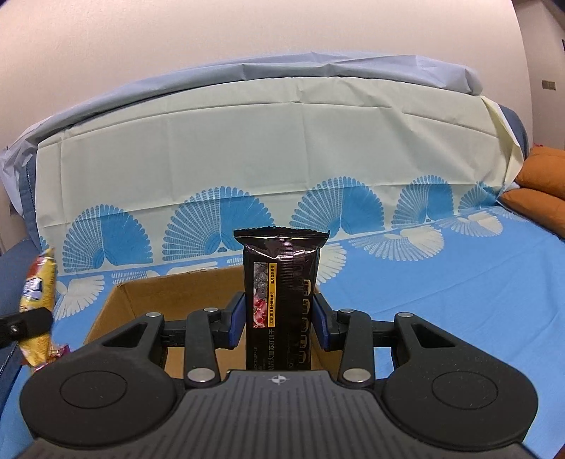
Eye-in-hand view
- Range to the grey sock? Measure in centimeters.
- Not in frame
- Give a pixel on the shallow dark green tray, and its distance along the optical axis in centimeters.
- Shallow dark green tray not visible
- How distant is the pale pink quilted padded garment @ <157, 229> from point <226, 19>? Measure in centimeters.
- Not found
